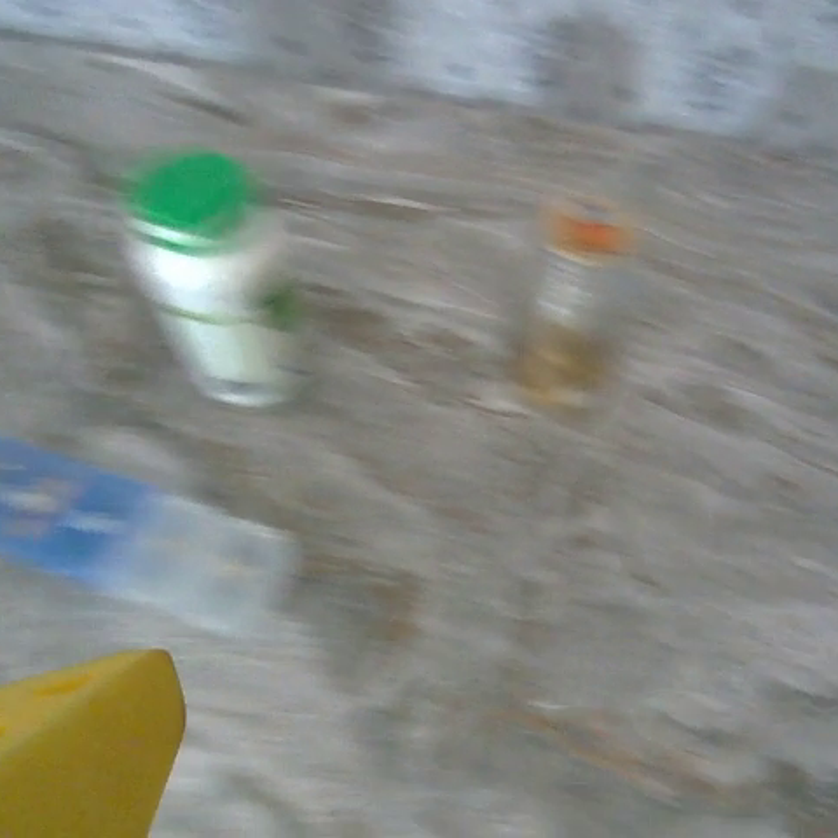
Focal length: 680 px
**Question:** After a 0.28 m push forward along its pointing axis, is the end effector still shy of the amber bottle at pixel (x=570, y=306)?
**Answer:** no

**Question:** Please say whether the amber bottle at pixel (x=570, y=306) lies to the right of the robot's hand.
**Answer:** yes

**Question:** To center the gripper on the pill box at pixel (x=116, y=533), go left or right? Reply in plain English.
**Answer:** I'm going with left.

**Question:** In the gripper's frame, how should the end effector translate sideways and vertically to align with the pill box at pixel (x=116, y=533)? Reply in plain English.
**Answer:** The alignment correction needed for the pill box at pixel (x=116, y=533) in the gripper frame is 0.159 m to the left and 0.085 m down.

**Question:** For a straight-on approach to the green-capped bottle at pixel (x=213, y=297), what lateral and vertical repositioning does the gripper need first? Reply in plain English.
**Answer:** I'd say 0.110 m to the left and 0.006 m up.

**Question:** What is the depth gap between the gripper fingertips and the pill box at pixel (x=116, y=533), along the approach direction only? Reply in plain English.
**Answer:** Estimated 0.158 m.

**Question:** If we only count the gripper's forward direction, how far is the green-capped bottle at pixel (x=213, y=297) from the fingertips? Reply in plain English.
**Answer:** Looks like 0.178 m.

